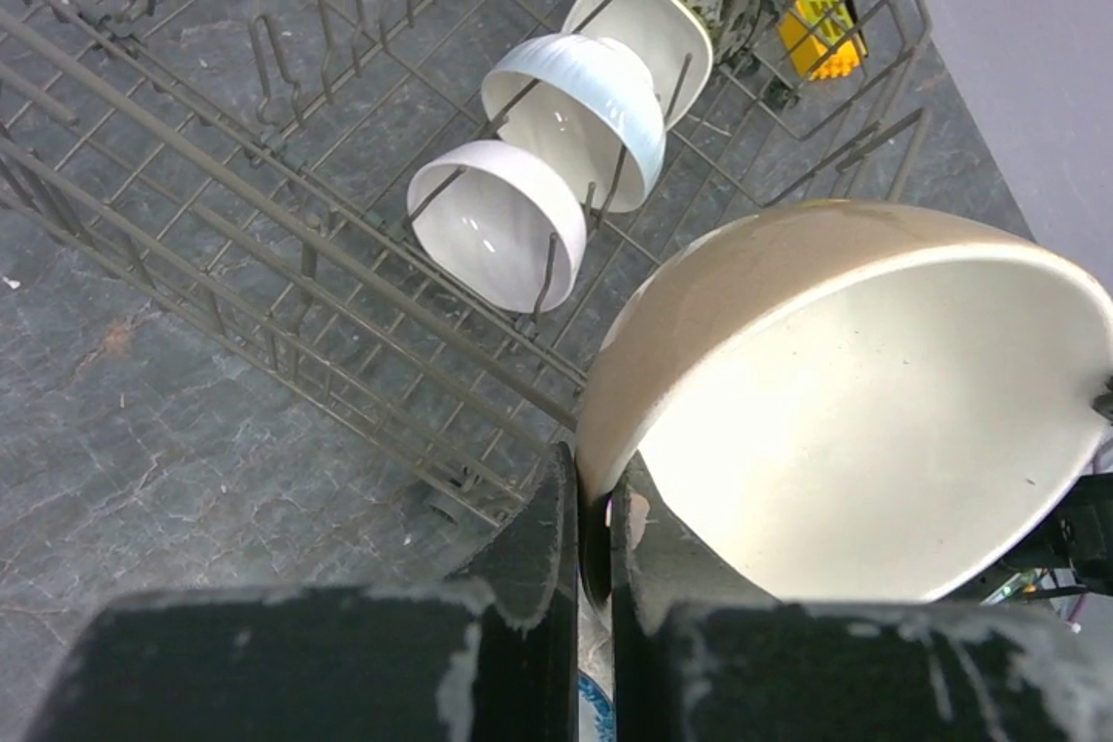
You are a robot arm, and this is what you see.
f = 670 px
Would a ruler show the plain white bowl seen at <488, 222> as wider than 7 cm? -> yes
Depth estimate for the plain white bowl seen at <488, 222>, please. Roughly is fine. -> 43 cm
